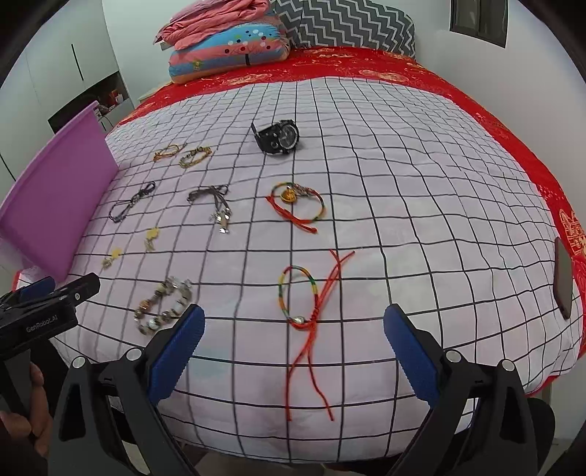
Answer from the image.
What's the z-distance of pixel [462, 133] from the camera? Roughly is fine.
37 centimeters
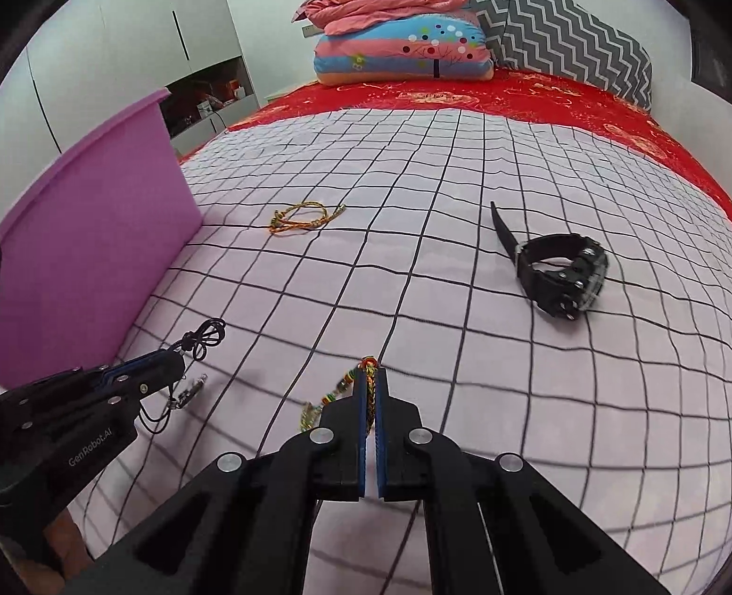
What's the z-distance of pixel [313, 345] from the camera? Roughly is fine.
19 centimeters
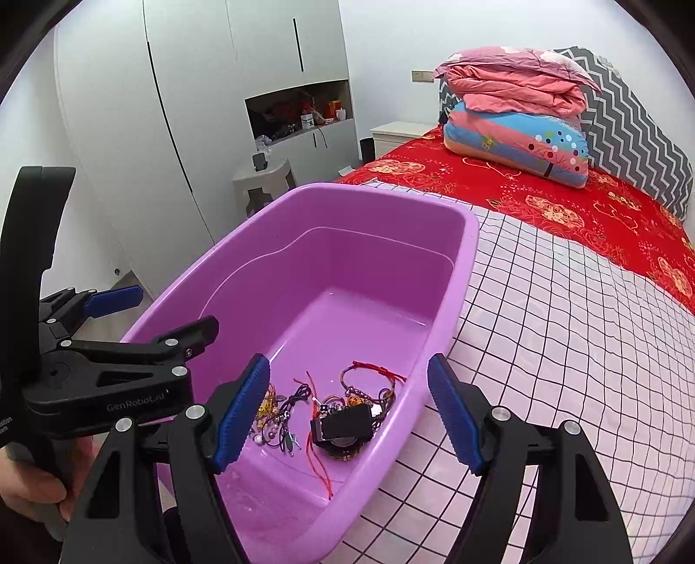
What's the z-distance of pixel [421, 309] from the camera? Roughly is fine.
38 centimeters
